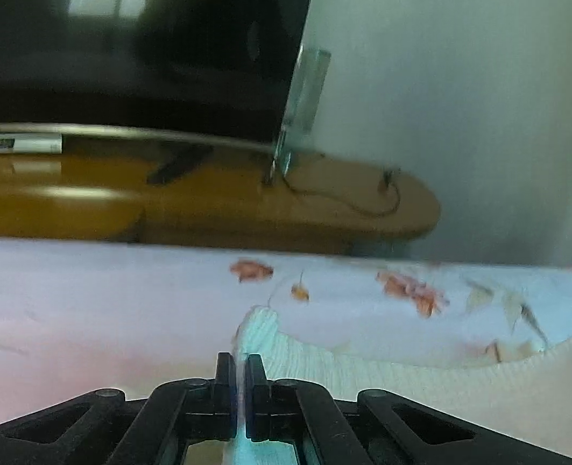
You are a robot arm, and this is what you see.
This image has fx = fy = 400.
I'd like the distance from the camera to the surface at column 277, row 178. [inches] Maybe 31.4in.
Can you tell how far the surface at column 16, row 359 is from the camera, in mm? Around 169mm.
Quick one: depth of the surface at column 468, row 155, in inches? The depth is 47.5in.
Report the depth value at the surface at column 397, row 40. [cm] The depth is 97.7cm.
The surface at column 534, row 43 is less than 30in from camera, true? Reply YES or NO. NO.
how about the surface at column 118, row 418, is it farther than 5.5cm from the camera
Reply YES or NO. YES.
